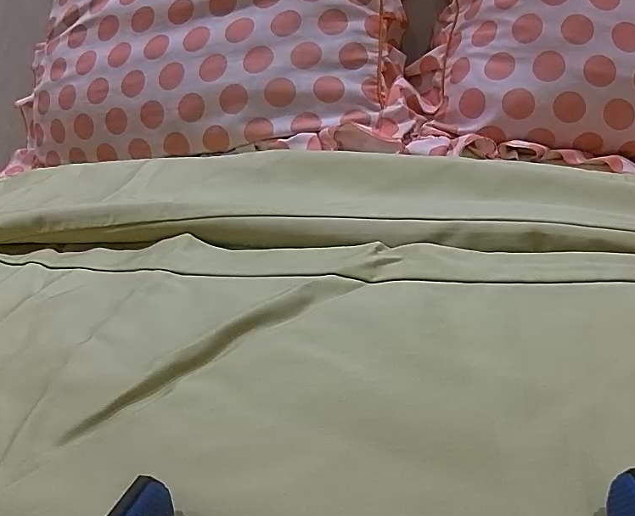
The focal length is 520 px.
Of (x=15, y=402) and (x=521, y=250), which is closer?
(x=15, y=402)

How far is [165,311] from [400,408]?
0.341 ft

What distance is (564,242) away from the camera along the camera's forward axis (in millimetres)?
225

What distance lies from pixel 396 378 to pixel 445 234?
102mm

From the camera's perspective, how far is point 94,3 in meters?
0.51

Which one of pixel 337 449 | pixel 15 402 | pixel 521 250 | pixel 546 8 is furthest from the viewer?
pixel 546 8

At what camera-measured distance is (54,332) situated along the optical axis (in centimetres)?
19.5

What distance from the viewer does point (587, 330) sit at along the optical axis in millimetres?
166

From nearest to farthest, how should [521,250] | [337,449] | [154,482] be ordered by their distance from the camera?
[154,482]
[337,449]
[521,250]

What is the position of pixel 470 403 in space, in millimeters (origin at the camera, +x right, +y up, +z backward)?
(43, -41, -140)

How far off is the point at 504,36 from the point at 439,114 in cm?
10.0

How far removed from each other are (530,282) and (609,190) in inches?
6.19

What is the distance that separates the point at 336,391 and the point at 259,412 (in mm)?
24

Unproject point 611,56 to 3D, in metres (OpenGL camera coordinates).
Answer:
(0.240, 0.182, -0.375)

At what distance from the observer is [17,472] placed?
0.13 metres

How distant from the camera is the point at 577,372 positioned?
5.76 inches

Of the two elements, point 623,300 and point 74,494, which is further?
point 623,300

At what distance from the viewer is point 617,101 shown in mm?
383

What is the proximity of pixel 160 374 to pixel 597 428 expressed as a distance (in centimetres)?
13.2

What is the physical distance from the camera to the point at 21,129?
706 millimetres

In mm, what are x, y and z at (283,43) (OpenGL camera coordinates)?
(-37, 204, -470)

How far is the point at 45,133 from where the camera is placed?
54.5cm
